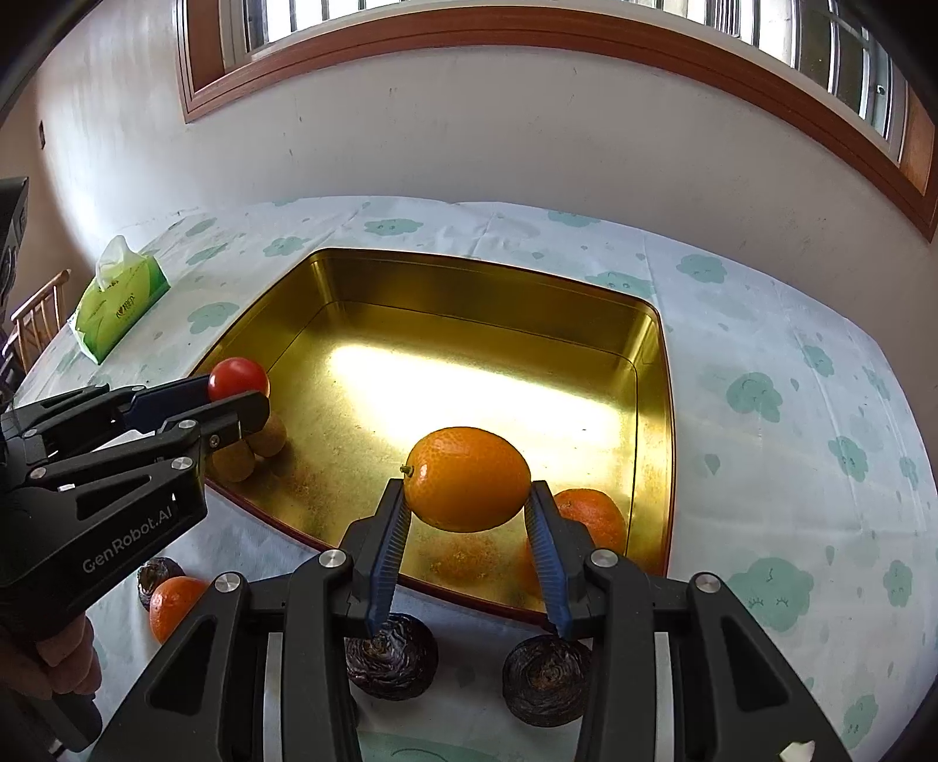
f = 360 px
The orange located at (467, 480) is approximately 4 cm in width.
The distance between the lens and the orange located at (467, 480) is 10 cm.
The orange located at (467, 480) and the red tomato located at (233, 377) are 12 cm apart.
